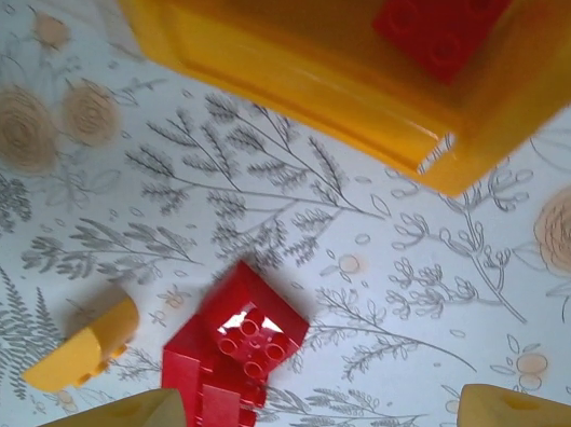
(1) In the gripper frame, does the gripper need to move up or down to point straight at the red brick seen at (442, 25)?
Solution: up
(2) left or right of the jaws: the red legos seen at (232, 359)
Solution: left
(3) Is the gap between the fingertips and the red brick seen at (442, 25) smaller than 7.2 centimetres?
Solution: No
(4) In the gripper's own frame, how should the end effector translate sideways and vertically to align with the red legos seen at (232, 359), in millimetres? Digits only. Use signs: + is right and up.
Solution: (-40, -63)
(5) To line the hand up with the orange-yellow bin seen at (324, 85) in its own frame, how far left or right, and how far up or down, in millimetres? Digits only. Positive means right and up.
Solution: (2, 62)
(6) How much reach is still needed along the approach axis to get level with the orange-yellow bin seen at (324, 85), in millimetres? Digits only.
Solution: 65
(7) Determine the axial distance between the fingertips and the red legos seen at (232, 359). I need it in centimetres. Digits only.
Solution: 9.0
